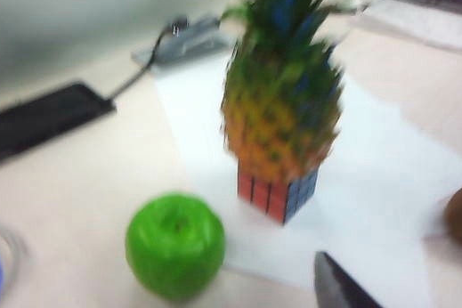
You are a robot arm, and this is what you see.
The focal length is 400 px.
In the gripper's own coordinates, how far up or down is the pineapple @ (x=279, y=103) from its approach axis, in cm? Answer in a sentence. The gripper should go 7.1 cm down.
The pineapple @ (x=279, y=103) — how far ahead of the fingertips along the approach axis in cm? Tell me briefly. Estimated 19.5 cm.
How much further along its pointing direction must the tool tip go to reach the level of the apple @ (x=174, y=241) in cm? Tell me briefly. Around 14.5 cm to go.
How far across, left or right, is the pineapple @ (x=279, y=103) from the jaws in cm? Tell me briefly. Should be 7.1 cm right.
